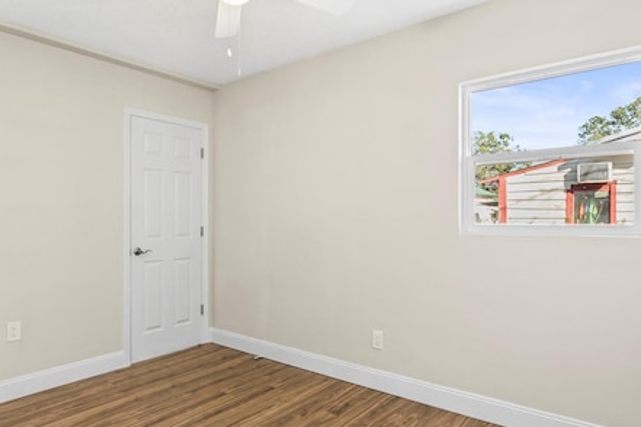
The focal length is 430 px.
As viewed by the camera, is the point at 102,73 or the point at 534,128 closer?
the point at 534,128

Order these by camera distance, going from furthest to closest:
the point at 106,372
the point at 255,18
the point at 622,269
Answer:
the point at 106,372 > the point at 255,18 > the point at 622,269

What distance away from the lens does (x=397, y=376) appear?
119 inches

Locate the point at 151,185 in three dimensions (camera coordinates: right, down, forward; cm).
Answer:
(-152, -25, 378)

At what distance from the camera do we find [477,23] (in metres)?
2.77

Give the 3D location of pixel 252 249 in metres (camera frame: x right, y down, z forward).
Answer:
(-0.65, 0.34, 3.98)

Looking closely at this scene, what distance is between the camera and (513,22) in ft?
8.69

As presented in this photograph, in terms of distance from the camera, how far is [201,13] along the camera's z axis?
2.76 m

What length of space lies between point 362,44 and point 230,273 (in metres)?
2.38

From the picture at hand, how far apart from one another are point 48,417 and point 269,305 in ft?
5.98

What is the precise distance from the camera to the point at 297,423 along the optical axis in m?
2.58

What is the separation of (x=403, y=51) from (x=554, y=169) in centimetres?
128

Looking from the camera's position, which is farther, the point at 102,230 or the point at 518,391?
the point at 102,230

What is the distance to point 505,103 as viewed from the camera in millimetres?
2746

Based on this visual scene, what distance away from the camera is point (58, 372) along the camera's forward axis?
307 cm

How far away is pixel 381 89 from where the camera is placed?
3.16 meters

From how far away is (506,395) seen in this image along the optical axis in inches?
102

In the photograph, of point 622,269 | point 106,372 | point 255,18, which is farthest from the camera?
point 106,372

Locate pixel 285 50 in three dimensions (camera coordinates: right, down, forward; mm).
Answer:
(-281, -1276, 3385)

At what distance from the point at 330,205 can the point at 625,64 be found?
1996 millimetres

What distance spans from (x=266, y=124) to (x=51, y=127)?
1.72m

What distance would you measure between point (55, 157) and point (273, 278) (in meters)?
1.98

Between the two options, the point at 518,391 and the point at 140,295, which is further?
the point at 140,295
